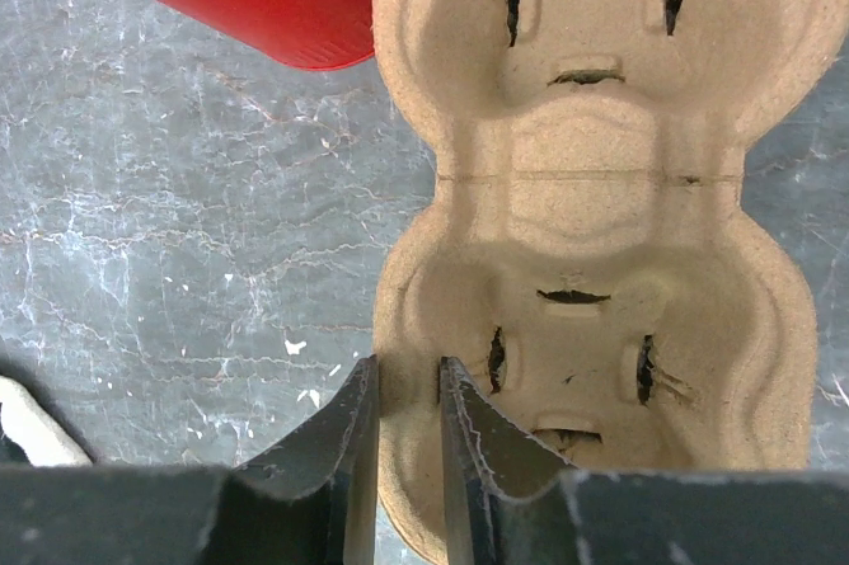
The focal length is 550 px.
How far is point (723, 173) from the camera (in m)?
0.124
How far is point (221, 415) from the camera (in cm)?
27.2
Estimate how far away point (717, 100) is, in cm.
12.8
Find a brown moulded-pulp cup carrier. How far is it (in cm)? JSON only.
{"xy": [586, 272], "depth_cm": 15.1}
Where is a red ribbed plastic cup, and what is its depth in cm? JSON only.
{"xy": [313, 32], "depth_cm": 19.1}
